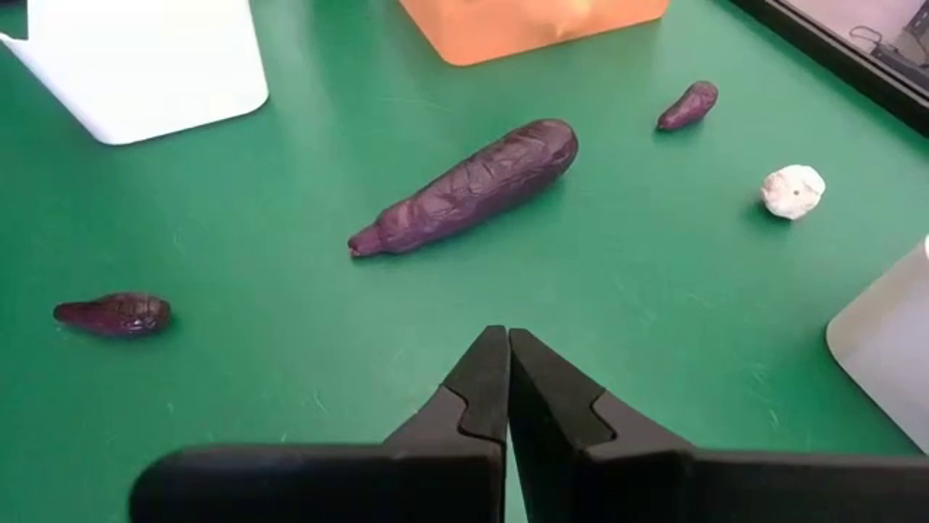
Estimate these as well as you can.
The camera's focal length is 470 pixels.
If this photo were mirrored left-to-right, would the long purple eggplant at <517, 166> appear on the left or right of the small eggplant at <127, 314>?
left

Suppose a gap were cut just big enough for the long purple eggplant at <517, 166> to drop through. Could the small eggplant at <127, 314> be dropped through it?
yes

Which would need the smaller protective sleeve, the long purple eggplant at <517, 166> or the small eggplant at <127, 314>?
the small eggplant

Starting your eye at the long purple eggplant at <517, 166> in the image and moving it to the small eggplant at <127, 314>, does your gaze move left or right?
left

